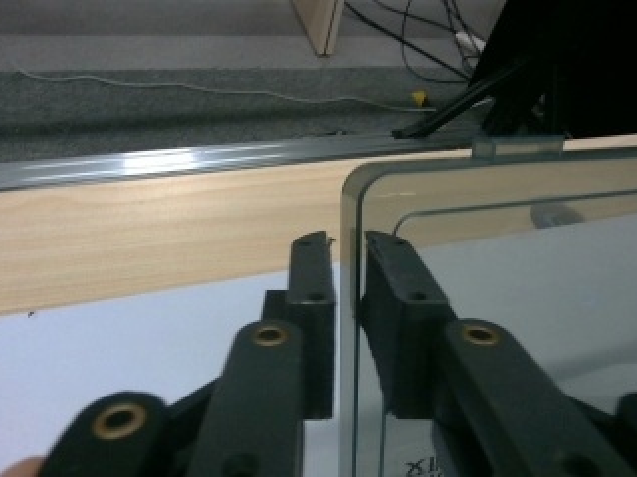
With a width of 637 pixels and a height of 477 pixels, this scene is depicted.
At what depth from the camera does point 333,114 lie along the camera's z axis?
140.6 centimetres

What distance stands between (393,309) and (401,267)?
0.012 m

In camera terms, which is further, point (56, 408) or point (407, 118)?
point (407, 118)

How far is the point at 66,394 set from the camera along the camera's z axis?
0.270 m

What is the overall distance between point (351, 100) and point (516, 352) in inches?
56.87

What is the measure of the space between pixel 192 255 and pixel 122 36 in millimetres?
1228

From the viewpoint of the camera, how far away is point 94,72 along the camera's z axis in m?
1.232

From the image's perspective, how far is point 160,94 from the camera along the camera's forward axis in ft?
4.467

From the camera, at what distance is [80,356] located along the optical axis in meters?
0.282

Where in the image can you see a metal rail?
[138,165]

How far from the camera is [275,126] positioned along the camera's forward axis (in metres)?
1.393

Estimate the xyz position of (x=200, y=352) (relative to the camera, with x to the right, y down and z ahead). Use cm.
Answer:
(-7.5, 7.2, 27.1)

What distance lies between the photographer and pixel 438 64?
150.7 cm

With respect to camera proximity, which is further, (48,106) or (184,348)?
(48,106)

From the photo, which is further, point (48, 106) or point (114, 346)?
point (48, 106)

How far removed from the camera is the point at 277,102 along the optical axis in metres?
1.426

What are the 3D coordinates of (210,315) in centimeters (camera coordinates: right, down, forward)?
(-7.1, 5.0, 28.3)

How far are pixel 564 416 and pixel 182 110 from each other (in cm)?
147.0
